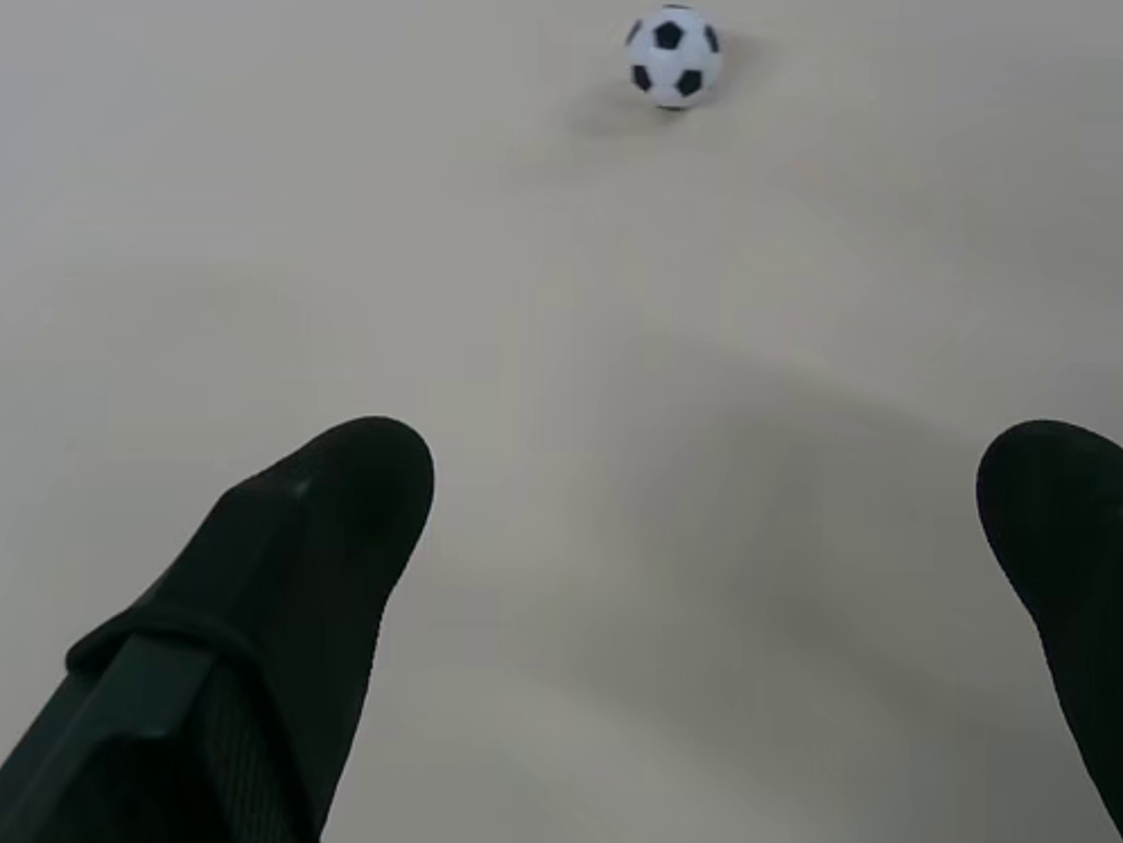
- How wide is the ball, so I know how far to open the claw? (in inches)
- 0.9 inches.
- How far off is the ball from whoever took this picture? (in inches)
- 8.2 inches.
